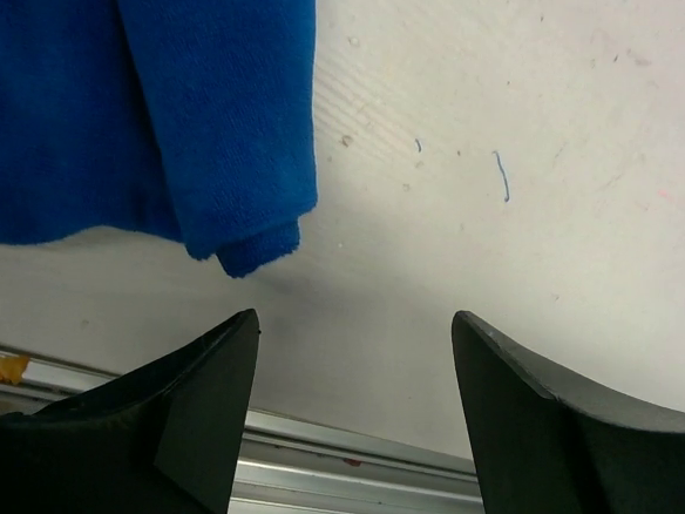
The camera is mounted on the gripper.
Q: The spot at 429,471 — depth (centimeters)? Roughly is fine. Spell it out.
A: Twenty-three centimetres.
Q: How far away does the spot at 318,148 sit from the point where this was shot (centimeters)? Roughly is fine. Spell it out.
A: Eighteen centimetres.
Q: Could you estimate how far the spot at 624,105 is from the camera (centimeters)? Roughly is fine. Spell it out.
A: Twenty-two centimetres.
Q: ok so the spot at 24,322 and the spot at 104,190, which one is further away from the camera in this shot
A: The spot at 24,322.
Q: Which is closer to the camera if you compare the spot at 303,340 and the spot at 226,330?
A: The spot at 226,330.
